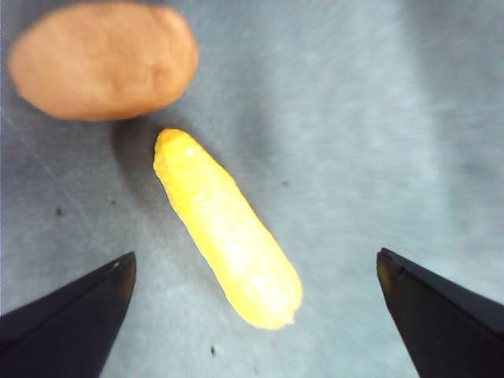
Q1. Which direction in the camera image, right or left, would you advise sending the gripper so it ends up farther from the potato?
A1. Right.

Q2. Hand placement for shoving the potato away from the gripper: right or left side of it, from the camera's view?
A2. Right.

